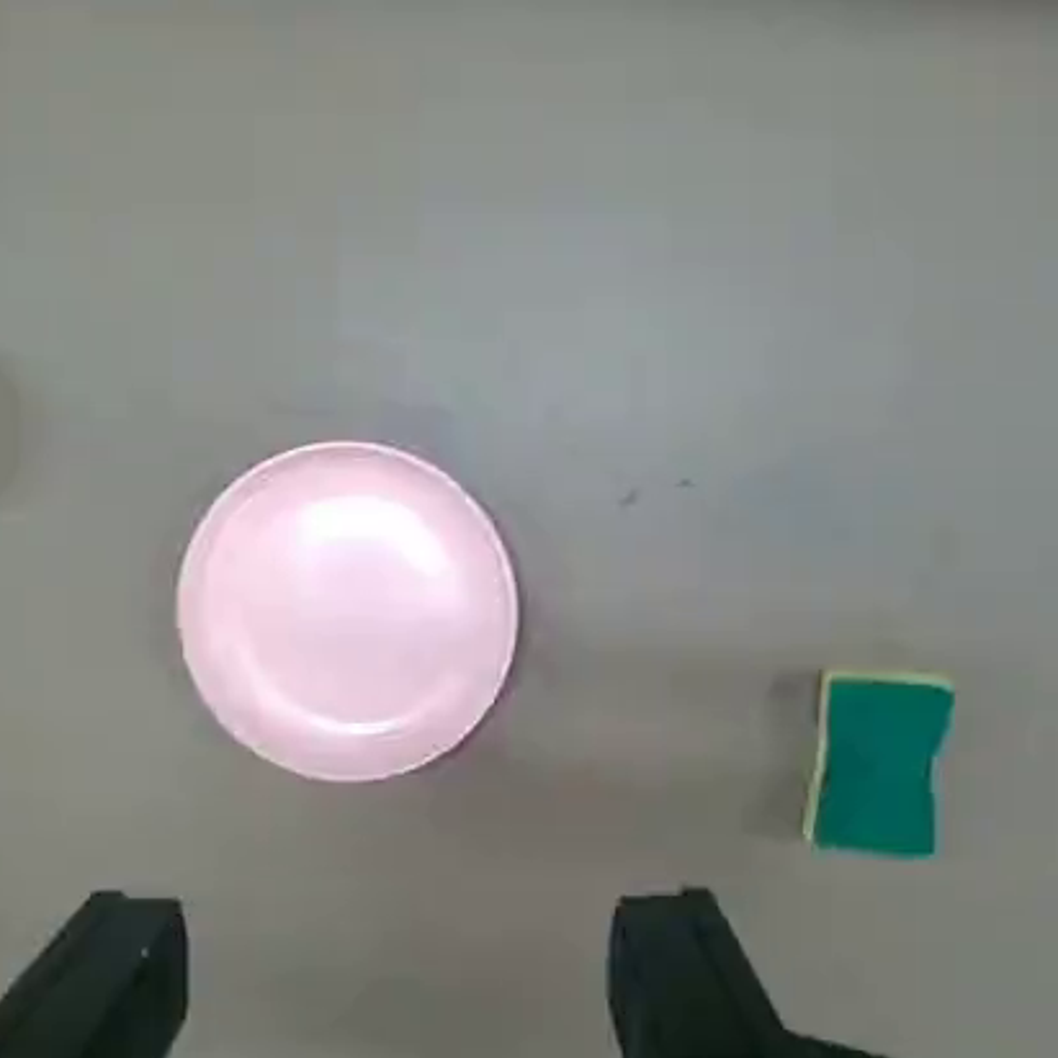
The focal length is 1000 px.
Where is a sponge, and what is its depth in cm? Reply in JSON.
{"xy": [879, 760], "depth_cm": 55.5}
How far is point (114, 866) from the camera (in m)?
0.63
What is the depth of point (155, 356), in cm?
59.7
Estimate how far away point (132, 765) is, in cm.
62.5
